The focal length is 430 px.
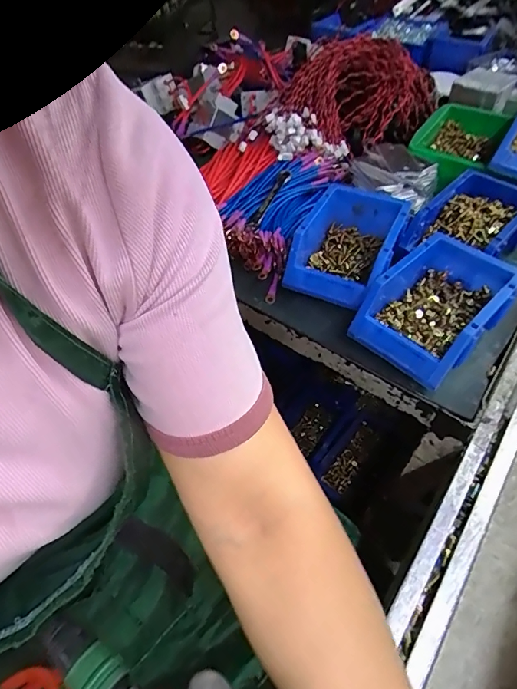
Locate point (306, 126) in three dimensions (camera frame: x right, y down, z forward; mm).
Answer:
(72, -326, 647)

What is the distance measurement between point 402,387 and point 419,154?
1.166ft

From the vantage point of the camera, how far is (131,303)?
0.663 ft

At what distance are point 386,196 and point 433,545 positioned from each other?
0.404 meters

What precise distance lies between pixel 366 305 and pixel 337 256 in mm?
120

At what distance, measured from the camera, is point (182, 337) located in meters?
0.221

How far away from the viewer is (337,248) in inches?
22.03

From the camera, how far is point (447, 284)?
1.605 feet

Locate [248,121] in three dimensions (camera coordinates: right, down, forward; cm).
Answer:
(-1.8, -38.1, 73.8)

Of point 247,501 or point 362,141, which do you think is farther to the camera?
point 362,141

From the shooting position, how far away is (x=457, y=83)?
72.2 cm

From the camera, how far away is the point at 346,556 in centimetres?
25.7

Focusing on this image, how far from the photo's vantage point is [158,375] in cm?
22.0

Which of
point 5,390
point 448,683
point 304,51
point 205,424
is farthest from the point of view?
point 304,51

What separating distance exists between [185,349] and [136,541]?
0.234 meters

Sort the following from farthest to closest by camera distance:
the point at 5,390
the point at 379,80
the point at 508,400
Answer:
the point at 379,80, the point at 508,400, the point at 5,390

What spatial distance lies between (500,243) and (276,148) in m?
0.355

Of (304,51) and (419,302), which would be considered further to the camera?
(304,51)

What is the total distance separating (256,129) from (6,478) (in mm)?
632

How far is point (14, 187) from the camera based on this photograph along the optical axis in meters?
0.169

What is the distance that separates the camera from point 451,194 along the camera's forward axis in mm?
554

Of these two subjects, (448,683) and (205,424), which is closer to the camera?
(205,424)

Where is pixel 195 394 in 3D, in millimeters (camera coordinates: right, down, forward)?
(-32, 26, 223)
